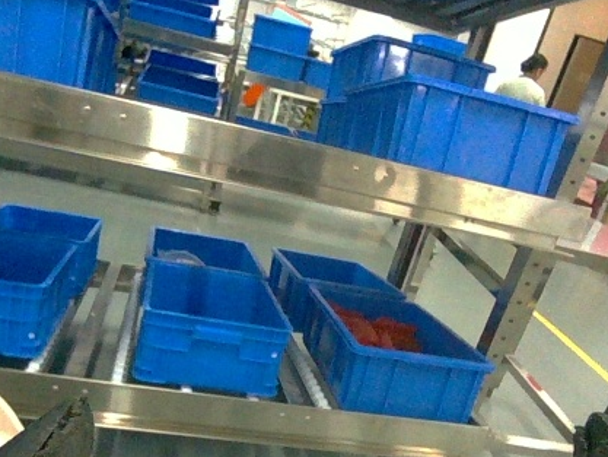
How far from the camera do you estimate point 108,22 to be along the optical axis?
111.6 centimetres

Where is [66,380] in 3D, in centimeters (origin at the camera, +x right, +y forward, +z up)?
(-48.5, 114.4, -30.9)

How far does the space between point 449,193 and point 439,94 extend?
0.616 feet

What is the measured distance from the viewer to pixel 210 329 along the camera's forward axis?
1.23 metres

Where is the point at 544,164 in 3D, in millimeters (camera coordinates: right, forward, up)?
(481, 1212, 126)

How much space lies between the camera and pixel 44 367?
1234mm

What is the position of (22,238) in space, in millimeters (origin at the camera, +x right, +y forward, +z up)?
(-760, 1543, -27)

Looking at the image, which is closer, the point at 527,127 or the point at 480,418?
the point at 527,127

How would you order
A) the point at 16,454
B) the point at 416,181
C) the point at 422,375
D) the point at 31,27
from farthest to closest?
the point at 422,375 → the point at 416,181 → the point at 31,27 → the point at 16,454

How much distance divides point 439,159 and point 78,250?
1.00 m

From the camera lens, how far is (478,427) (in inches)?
53.79

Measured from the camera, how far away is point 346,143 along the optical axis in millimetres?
1471

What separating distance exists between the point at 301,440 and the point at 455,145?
0.72 m

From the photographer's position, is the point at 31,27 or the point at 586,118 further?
the point at 586,118

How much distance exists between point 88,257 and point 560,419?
1.64 metres

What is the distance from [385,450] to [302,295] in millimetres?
562

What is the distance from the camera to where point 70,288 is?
1.60m

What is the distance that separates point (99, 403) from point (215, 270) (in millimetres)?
528

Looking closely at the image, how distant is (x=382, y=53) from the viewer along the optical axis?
153.7 cm

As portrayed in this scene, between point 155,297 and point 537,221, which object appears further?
point 155,297

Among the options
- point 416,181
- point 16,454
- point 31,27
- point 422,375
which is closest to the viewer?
point 16,454

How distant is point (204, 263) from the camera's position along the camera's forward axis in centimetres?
203.6

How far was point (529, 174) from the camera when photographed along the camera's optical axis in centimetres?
121.5
